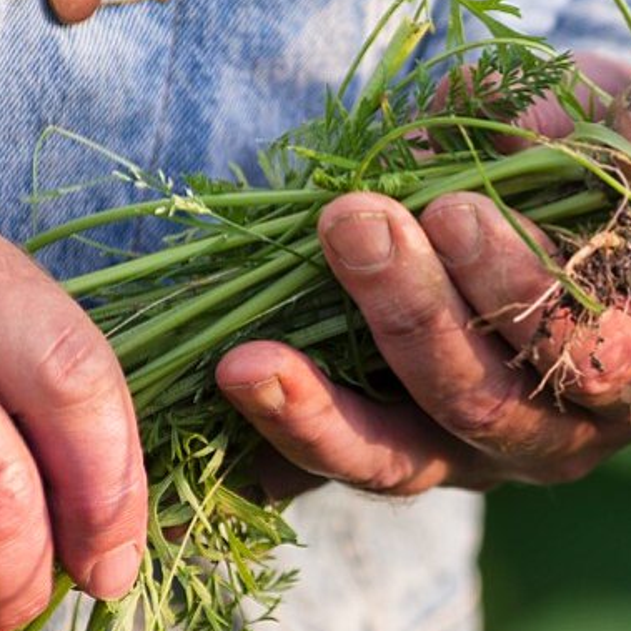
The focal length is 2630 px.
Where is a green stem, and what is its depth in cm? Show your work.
Position in the image: (170, 207)
Endpoints: (24, 245), (322, 193)
Size in the image = sqrt((322 - 24)^2 + (245 - 193)^2) = 303 px
Actual size: about 7.2 cm
Depth = focal length * actual size / size in the image = 2630 * 7.2 / 303 = 62.5 cm
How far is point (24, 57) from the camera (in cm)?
62.2
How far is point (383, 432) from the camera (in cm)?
64.7
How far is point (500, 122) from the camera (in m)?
0.645
